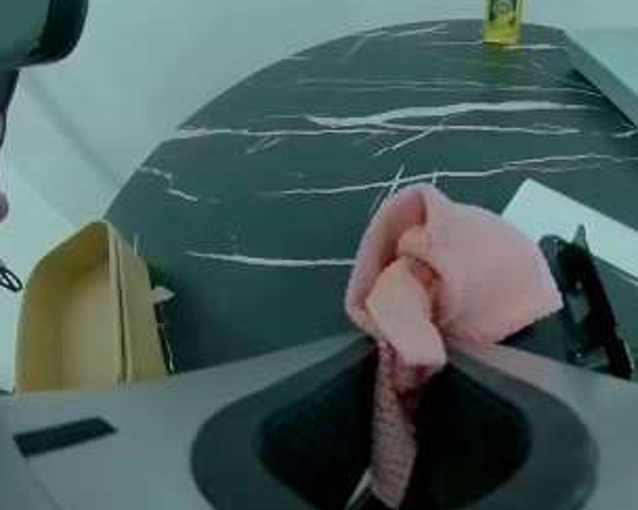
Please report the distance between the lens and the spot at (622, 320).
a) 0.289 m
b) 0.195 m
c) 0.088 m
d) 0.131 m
c
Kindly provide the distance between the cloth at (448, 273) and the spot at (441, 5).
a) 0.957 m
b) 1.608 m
a
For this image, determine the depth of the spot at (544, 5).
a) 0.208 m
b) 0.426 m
b
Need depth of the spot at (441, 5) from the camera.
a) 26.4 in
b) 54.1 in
a
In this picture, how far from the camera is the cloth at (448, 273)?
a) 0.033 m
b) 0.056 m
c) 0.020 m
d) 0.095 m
d
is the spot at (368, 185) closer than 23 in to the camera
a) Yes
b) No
a
